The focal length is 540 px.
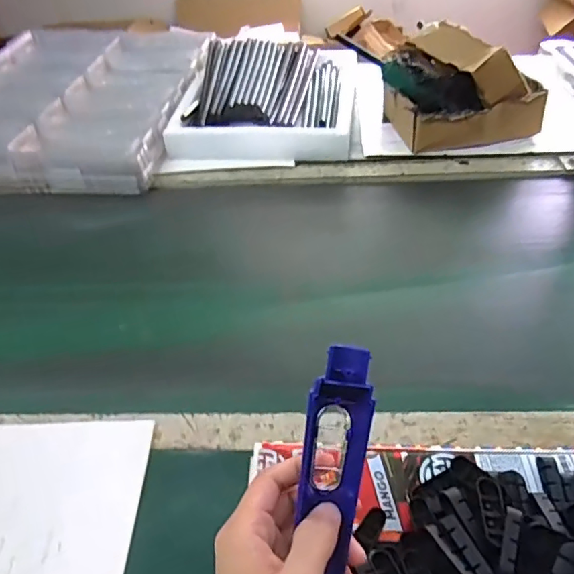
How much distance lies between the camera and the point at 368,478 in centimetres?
42.0

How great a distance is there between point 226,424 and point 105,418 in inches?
4.47

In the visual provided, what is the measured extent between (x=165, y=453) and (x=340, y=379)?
0.215 m

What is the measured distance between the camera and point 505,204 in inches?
29.94

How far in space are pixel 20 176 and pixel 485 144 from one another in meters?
0.699

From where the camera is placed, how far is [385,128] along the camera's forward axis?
92.3 cm

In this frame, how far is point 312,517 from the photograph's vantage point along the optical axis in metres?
0.310

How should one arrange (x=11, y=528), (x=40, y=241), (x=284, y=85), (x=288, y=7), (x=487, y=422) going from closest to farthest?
(x=11, y=528) < (x=487, y=422) < (x=40, y=241) < (x=284, y=85) < (x=288, y=7)

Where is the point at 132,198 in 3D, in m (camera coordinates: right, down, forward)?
(-0.227, -0.130, 0.787)

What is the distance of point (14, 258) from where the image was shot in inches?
27.49

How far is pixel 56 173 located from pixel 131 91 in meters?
0.297

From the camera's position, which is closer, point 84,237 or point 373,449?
point 373,449

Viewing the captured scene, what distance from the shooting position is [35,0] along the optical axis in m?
2.261

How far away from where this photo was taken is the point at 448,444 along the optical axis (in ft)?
1.476

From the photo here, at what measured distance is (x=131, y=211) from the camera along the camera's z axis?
77.0 cm

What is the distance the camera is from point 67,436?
469 mm

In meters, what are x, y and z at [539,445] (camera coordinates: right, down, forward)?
(0.211, 0.132, 0.448)

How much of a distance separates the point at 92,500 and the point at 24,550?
0.185 ft

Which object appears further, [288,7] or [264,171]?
[288,7]

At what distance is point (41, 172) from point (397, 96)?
1.802ft

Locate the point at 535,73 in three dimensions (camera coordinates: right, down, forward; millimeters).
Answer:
(474, -407, 1023)

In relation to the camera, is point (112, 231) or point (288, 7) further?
point (288, 7)

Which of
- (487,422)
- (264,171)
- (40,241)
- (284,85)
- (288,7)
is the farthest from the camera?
(288,7)
